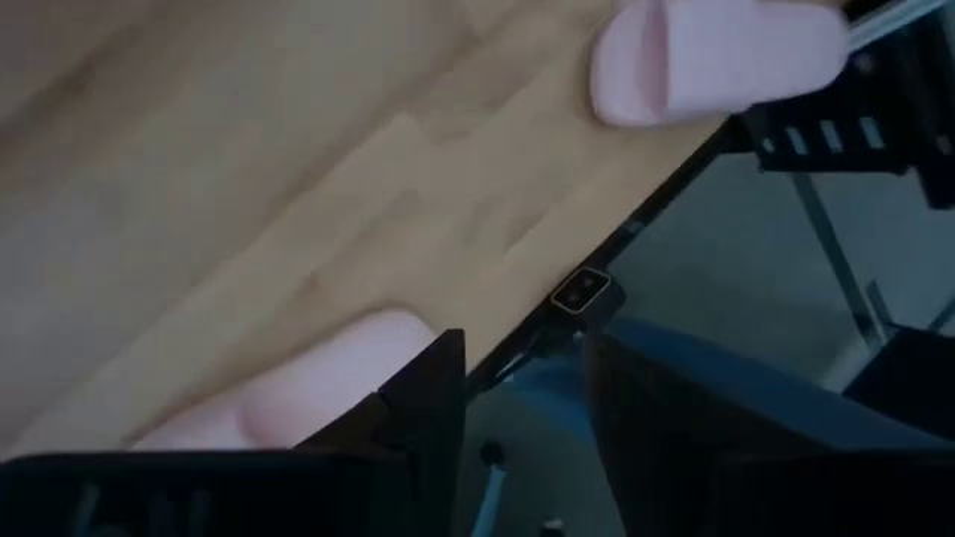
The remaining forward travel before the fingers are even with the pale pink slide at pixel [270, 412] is 18 centimetres.
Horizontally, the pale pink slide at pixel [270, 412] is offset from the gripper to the left.
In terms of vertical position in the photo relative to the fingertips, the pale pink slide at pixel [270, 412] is further down.
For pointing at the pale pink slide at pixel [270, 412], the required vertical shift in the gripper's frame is down.
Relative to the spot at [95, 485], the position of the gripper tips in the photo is higher.
